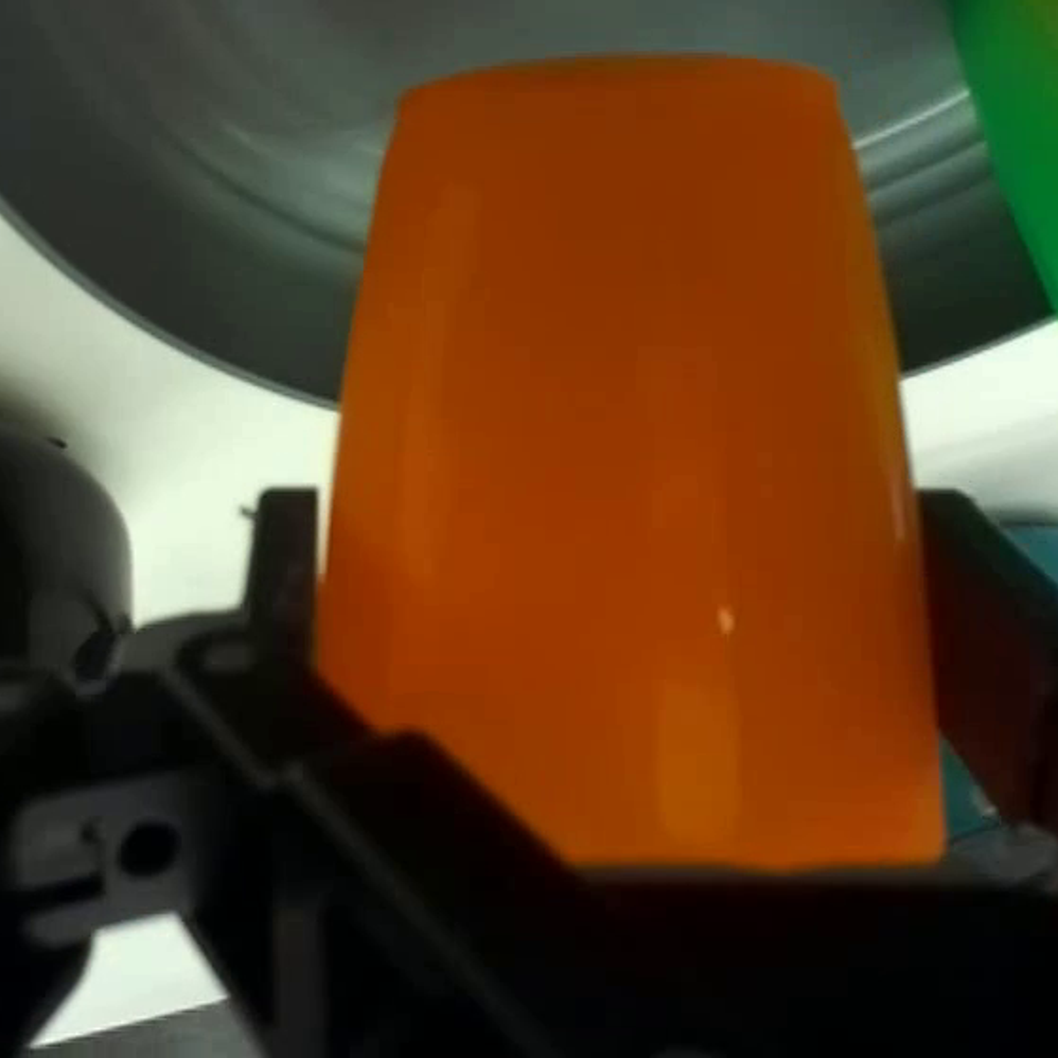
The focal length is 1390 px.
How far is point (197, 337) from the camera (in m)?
0.227
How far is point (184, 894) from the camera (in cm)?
12.0
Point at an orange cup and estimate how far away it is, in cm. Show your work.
Pixel: (623, 597)
Edge pixels: (335, 476), (906, 455)
Span in pixels = sqrt((906 - 335)**2 + (476 - 455)**2) = 571 px
Actual span ~ 6.0 cm
Distance from the camera = focal length * actual span / span in pixels = 1390 * 6.0 / 571 = 14.6 cm
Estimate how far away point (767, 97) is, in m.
0.151
